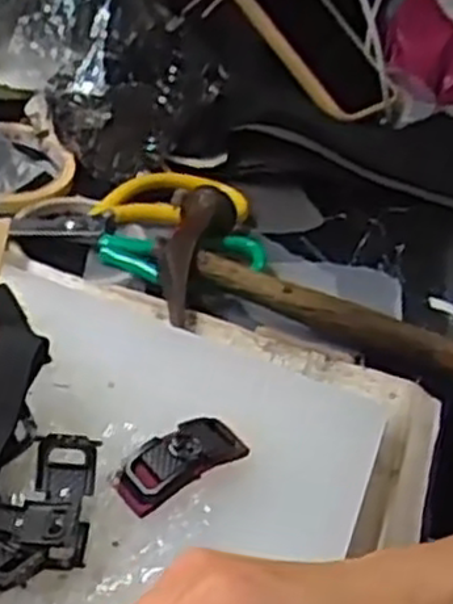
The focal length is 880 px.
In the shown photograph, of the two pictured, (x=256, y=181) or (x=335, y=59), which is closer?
(x=256, y=181)

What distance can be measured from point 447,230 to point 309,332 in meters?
0.202

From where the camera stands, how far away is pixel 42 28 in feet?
2.110

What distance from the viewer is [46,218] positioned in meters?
0.571

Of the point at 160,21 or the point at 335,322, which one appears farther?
the point at 160,21

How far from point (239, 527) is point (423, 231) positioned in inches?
14.31

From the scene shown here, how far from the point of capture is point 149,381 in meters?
0.432

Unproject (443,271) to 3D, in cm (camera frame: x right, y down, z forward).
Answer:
(16.8, -2.1, 71.6)

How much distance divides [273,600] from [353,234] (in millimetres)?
449

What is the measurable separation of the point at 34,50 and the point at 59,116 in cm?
4.9

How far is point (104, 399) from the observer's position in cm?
42.3

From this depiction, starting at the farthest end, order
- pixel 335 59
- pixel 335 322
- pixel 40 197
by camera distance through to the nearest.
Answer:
pixel 335 59 → pixel 40 197 → pixel 335 322

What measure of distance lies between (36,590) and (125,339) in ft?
0.502

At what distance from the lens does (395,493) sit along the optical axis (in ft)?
1.452

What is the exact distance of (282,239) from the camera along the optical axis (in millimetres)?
617

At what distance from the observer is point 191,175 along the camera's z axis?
2.055 ft

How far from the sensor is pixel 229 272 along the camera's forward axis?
530 mm

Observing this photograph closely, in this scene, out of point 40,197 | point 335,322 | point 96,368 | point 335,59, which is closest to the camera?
point 96,368

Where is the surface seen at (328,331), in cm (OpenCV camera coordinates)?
(6.0, 1.9, 53.3)

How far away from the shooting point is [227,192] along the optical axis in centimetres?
60.3

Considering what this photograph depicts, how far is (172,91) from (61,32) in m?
0.084

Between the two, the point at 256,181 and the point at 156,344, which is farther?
the point at 256,181

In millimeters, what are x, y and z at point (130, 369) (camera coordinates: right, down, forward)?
(-47, 34, 436)
